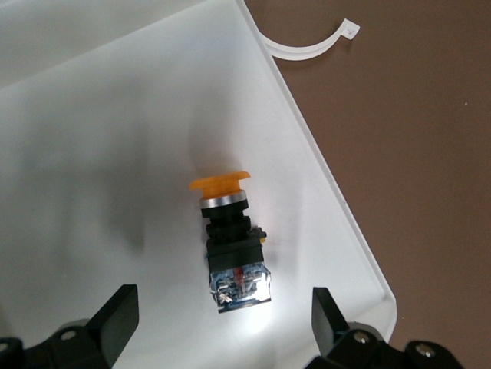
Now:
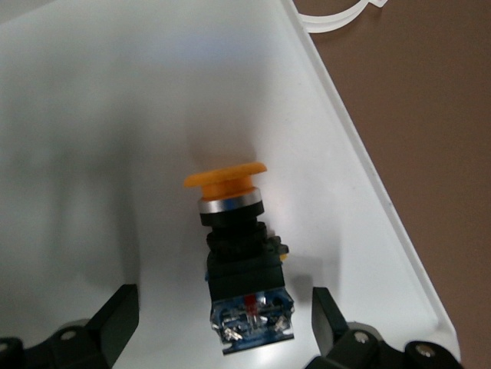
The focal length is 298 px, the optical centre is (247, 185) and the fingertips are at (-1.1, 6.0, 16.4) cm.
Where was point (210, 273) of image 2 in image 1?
[209, 252]
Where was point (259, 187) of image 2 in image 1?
[245, 189]
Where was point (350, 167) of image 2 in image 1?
[314, 174]
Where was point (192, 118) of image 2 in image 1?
[192, 136]
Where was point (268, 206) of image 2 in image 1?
[252, 204]
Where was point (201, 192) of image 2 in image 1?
[201, 193]
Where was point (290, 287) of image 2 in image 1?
[268, 262]
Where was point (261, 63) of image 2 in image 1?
[246, 96]
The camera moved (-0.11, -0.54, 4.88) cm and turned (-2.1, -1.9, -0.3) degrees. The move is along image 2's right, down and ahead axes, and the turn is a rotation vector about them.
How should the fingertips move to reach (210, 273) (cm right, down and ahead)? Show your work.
Same point in image 1: (209, 252)
Lens distortion: small
With the camera's turn undone = (209, 252) rotated by (2.1, 1.9, 0.3) degrees = (219, 240)
Disparity in y = 240 - 273 = -33 px
Pixels from centre = 240 - 185 = 55 px
Depth = (focal length × move down - pixels from centre × move ahead) / disparity = (298 × (-0.54) - 55 × 4.88) / (-33) = (-160.92 - 268.4) / (-33) = -429.32 / (-33) = 13.0 cm
Right of the camera = (x - centre x) × depth / focal length = (210 - 247) × 13.0 / 298 = -1.6 cm
Down from the camera = (y - centre y) × depth / focal length = (273 - 185) × 13.0 / 298 = 3.8 cm
From the fingertips = (right, down, depth) - fingertips = (-1.6, 3.8, 13.0) - (-1.1, 6.0, 16.4) = (-0.5, -2.2, -3.4) cm
Between the fingers? no
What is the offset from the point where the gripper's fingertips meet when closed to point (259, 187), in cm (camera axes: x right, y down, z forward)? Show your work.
Same point in image 1: (245, 189)
Lens distortion: small
With the camera's turn undone = (245, 189) rotated by (2.1, 1.9, 0.3) degrees = (255, 178)
Disparity in y = 178 - 187 = -9 px, too small to triangulate
Depth by eye ≈ 15.9 cm
Right of the camera = (x - centre x) × depth / focal length = (259 - 247) × 15.9 / 298 = 0.6 cm
Down from the camera = (y - centre y) × depth / focal length = (187 - 185) × 15.9 / 298 = 0.1 cm
From the fingertips = (right, down, depth) - fingertips = (0.6, 0.1, 15.9) - (-1.1, 6.0, 16.4) = (1.7, -5.9, -0.5) cm
Between the fingers? no
